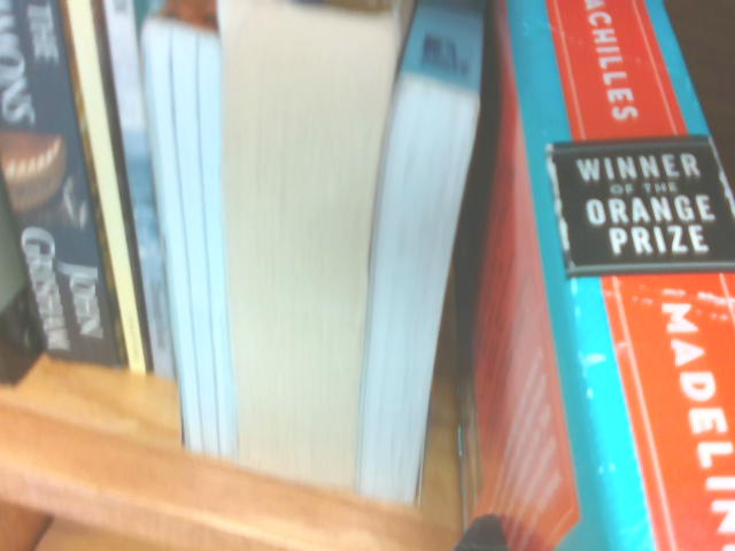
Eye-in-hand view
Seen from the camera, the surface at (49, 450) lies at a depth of 19 centimetres.
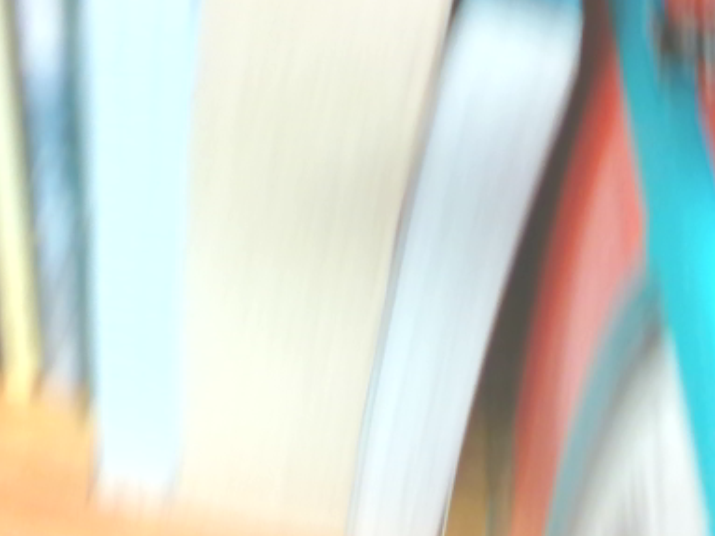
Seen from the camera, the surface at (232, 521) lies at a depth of 21 centimetres.
